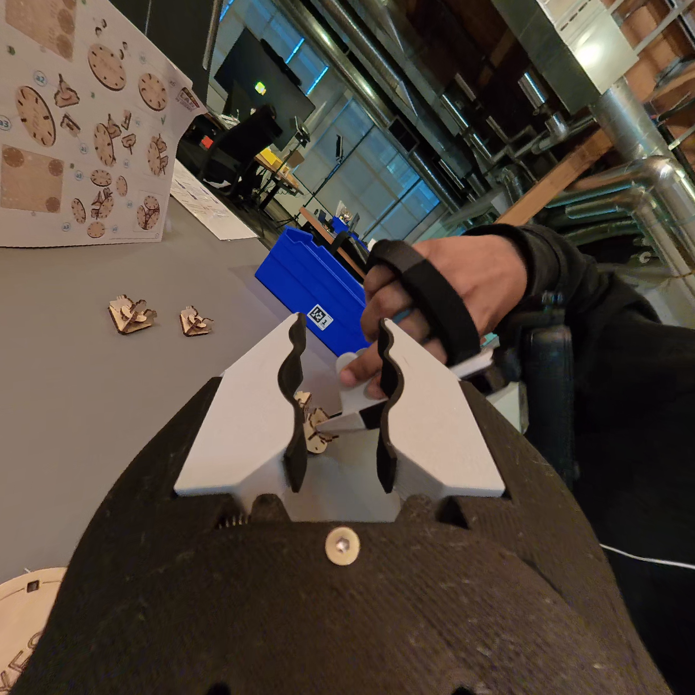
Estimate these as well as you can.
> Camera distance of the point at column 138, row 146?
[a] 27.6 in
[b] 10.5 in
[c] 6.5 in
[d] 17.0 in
b
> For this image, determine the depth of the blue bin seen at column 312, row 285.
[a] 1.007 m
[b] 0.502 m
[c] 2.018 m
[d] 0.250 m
b
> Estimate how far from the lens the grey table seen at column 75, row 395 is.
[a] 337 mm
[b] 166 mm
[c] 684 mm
b
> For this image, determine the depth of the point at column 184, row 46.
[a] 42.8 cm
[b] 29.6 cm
b
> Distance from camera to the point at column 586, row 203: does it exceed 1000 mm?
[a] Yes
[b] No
a
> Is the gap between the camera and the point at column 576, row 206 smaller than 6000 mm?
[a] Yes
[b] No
a
